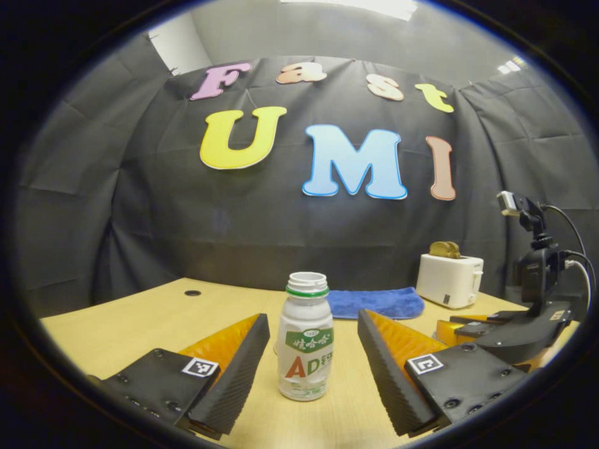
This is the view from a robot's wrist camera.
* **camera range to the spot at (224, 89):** 69.1cm
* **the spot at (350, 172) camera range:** 62.7cm
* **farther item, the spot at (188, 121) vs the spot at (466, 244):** The spot at (188, 121)
